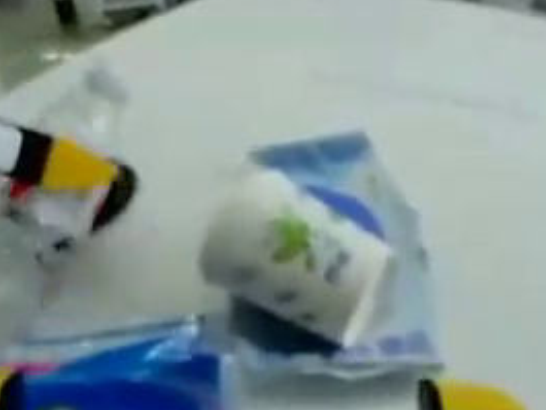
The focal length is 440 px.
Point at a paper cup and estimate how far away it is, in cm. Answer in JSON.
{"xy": [281, 252], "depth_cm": 19.7}
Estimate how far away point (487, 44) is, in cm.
58.5
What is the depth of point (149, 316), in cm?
25.6
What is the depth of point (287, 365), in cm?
19.3
